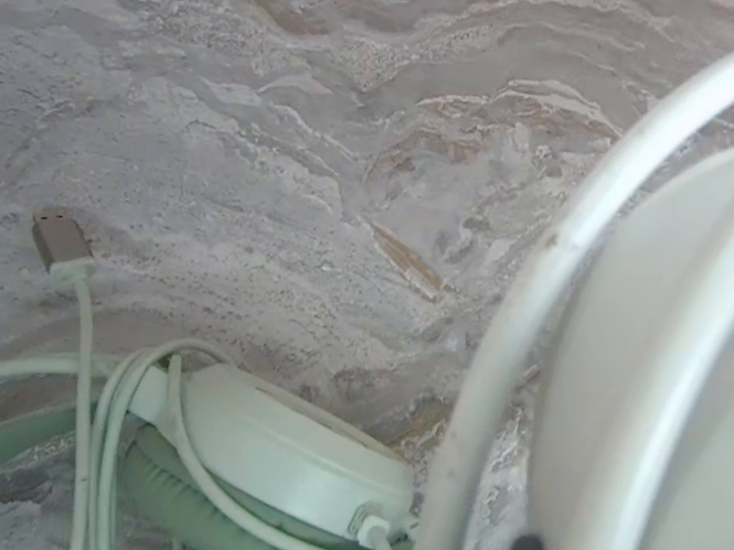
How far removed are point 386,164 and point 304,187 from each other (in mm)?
44

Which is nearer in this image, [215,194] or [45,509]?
[45,509]

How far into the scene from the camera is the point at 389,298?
0.393 metres

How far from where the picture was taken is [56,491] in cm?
37.0

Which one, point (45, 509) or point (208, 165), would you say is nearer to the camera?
point (45, 509)

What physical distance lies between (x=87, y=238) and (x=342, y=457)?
7.36 inches

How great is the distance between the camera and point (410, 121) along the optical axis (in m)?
0.423

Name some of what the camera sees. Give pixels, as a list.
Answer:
- green cord [91, 443]

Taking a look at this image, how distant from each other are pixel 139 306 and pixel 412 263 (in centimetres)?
12.6

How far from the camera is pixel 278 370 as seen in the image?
1.258ft

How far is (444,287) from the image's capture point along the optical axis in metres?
0.395

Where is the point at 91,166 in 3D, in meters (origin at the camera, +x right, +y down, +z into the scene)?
(-0.129, -0.054, 0.412)

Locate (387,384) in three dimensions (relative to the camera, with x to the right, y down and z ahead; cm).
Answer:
(1.4, 4.8, 38.1)

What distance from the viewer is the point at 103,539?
0.294 metres

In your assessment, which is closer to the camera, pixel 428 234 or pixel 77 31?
pixel 428 234

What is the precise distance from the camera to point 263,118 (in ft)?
1.384

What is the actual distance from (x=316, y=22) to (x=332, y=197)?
105 millimetres

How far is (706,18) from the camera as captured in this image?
1.489 feet
